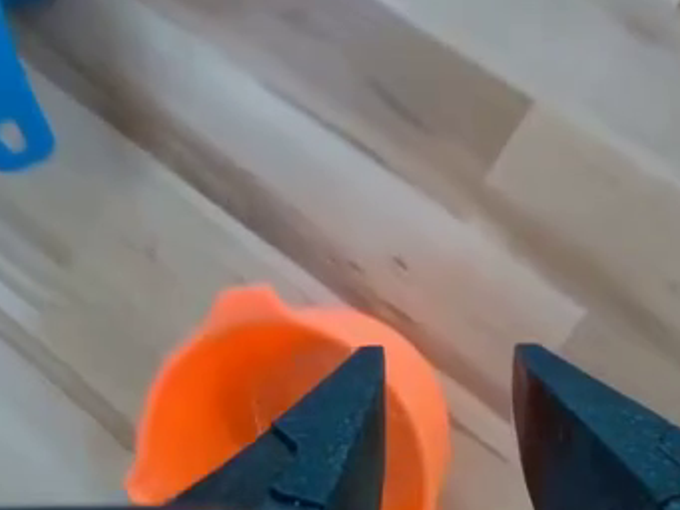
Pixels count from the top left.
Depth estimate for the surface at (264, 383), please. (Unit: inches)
8.1 in.
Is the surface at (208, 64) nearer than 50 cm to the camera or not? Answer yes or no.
Yes.
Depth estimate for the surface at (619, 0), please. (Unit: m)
0.187 m.
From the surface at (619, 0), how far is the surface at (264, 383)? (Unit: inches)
6.3 in.
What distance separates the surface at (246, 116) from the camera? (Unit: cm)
23.0 cm.
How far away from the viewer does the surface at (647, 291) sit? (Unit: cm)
18.8 cm.
